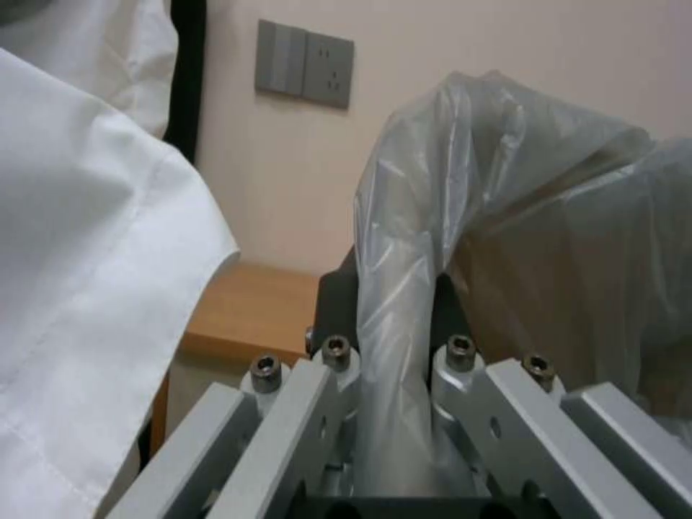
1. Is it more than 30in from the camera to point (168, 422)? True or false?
false
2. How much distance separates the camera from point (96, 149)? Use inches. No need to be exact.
4
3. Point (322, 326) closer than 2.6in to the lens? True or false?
false
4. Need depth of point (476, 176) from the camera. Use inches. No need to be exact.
5
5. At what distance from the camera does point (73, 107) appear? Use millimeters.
108
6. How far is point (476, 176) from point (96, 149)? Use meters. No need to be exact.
0.12
